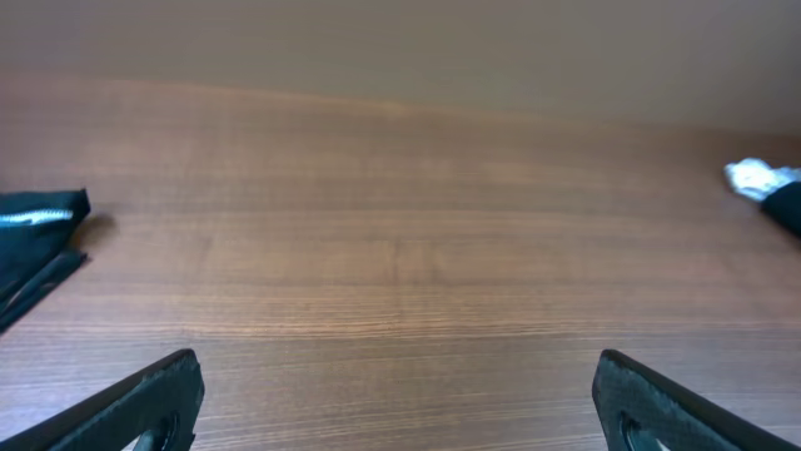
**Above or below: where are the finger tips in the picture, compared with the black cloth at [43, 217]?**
Below.

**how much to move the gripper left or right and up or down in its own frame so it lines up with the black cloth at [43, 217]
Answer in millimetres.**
Left 269 millimetres; down 54 millimetres.

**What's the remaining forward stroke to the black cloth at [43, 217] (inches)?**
7.9 inches.

